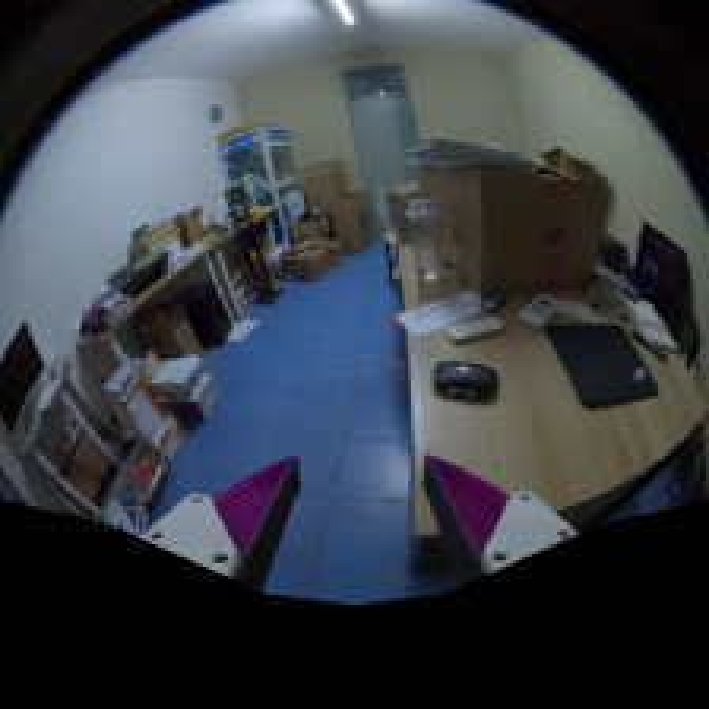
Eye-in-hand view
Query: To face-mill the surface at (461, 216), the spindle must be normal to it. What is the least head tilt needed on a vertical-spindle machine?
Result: 88 deg
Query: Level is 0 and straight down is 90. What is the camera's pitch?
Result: 38 deg
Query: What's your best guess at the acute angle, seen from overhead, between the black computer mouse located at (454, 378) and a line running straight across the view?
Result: 18 deg
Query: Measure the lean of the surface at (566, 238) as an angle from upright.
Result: 1 deg
